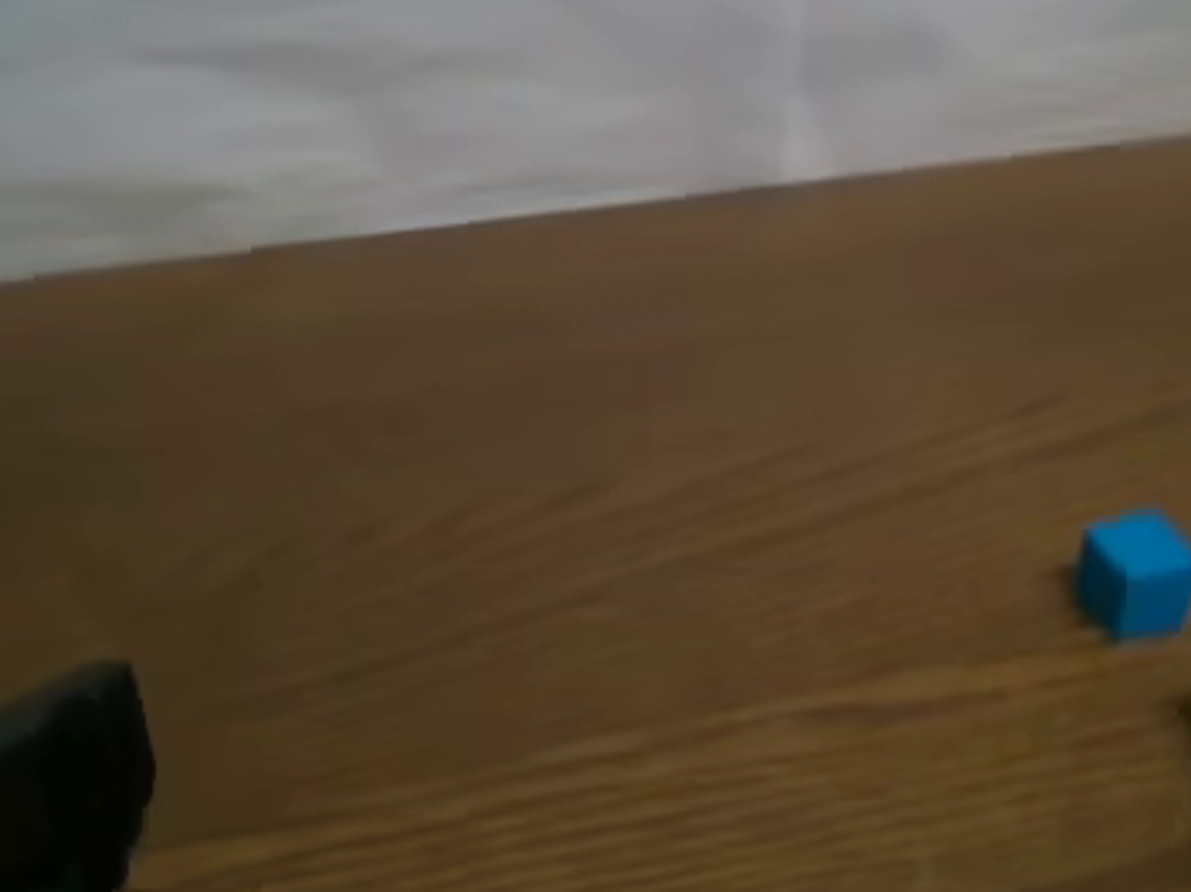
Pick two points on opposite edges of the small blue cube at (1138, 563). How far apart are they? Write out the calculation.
Real size ≈ 3.8 cm
Endpoints: (1138, 513), (1138, 635)
Size in the image = 635 - 513 = 122 px
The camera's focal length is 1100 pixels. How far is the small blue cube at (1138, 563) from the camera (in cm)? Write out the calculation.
Distance = focal length * real size / size in the image = 1100 * 3.8 / 122 = 34.3 cm
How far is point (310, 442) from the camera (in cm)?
45.0
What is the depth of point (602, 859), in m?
0.28
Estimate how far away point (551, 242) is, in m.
0.62
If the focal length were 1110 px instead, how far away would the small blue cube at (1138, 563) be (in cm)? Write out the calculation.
Distance = focal length * real size / size in the image = 1110 * 3.8 / 122 = 34.6 cm
